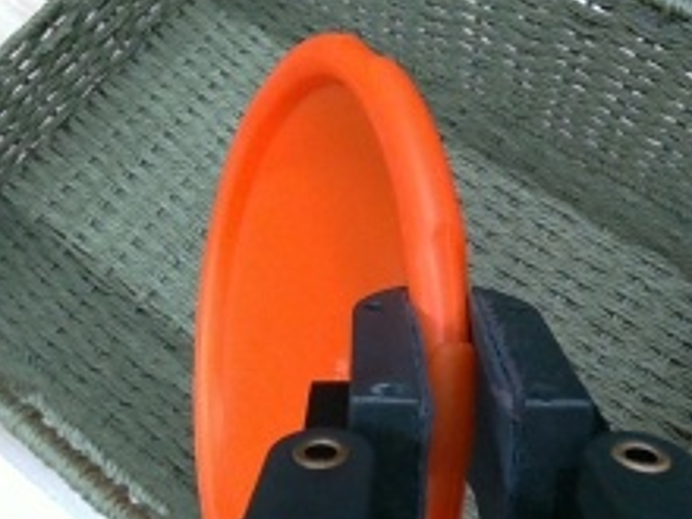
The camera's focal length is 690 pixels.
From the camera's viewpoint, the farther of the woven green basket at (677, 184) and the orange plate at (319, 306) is the woven green basket.
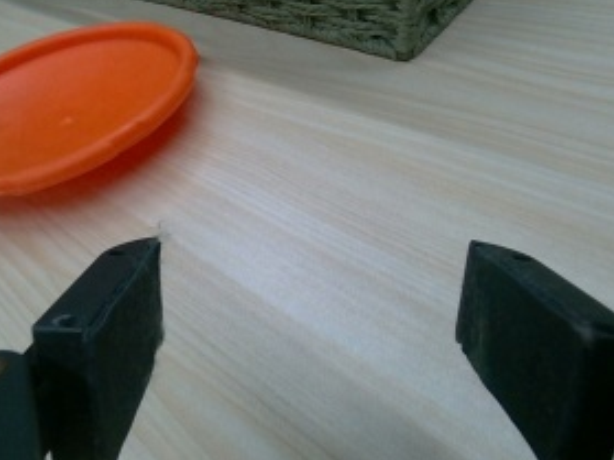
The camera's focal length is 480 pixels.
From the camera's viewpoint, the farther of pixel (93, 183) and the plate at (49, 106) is the plate at (49, 106).
